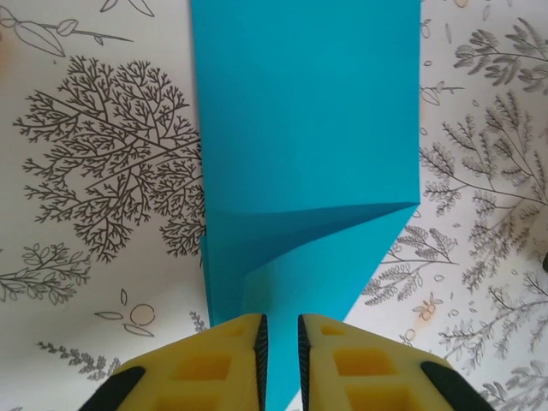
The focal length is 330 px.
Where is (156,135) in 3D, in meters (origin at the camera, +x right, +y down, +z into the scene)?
(-0.038, -0.022, 0.104)

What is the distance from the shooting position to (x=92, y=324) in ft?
0.330

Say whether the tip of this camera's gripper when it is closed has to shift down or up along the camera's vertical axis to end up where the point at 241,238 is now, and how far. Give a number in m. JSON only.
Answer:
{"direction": "up", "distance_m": 0.023}

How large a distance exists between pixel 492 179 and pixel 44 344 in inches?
8.01

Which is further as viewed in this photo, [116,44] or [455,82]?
[455,82]

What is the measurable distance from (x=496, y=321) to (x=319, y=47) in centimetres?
17.4

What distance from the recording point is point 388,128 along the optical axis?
0.462 feet

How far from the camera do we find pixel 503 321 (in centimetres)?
18.7

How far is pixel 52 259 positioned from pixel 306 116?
0.095 metres

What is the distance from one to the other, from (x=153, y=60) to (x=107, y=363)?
0.095 meters

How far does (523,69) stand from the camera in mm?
175

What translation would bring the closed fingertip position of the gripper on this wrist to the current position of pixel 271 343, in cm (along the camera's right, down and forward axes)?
(-0.4, 1.8, 3.2)

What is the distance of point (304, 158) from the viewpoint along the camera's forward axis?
0.125 m

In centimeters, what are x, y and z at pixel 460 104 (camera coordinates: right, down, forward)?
(8.8, -4.9, 15.8)

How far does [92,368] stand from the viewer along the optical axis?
0.102 m

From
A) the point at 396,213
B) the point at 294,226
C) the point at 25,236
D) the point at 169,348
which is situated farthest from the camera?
the point at 396,213

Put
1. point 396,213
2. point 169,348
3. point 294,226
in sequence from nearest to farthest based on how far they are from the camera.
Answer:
1. point 169,348
2. point 294,226
3. point 396,213

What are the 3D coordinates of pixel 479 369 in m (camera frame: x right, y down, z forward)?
(0.112, 0.090, 0.182)

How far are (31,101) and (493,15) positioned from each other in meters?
0.199

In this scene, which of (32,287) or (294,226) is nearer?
(32,287)

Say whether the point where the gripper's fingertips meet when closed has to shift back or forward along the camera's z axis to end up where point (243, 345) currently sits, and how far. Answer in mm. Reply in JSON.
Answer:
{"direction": "back", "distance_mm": 23}

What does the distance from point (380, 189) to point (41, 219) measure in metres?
0.121

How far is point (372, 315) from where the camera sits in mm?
146

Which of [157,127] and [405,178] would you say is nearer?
[157,127]

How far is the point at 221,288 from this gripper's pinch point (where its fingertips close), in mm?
32

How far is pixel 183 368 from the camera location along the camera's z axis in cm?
6.9

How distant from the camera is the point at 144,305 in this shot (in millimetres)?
106
